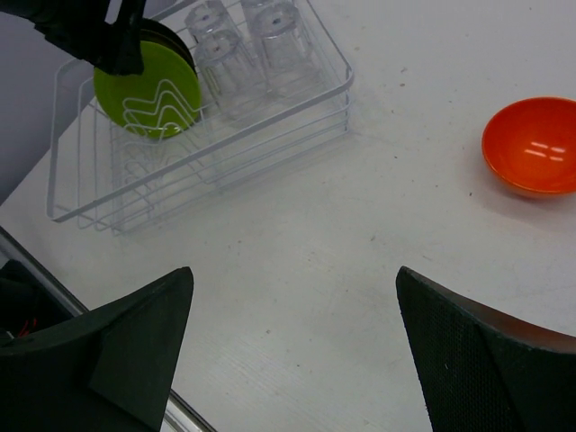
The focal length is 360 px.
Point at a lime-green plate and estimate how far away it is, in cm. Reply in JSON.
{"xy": [155, 103], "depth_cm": 53.3}
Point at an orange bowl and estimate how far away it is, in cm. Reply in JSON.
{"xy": [528, 139], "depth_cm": 37.1}
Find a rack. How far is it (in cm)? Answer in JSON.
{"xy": [114, 177], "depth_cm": 57.3}
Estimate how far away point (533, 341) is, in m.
0.07
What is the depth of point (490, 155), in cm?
35.8
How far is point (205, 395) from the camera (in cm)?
38.8
